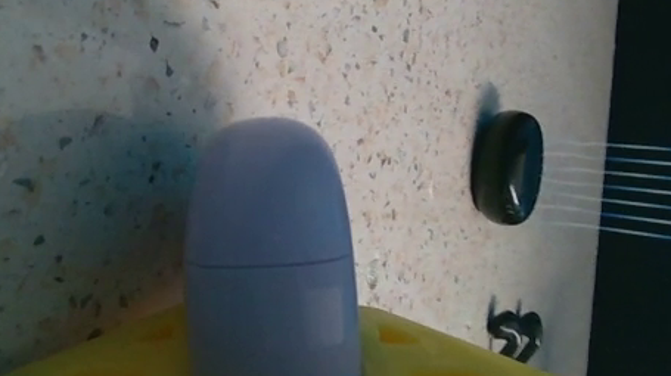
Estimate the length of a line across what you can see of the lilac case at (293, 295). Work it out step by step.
Physical span: about 1.9 cm
Opposite edges: (186, 301), (355, 293)
Span in pixels = sqrt((355 - 186)^2 + (301 - 293)^2) = 169 px
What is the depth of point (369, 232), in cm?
16.1
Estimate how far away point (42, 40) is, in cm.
7.5
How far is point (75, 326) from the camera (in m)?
0.08
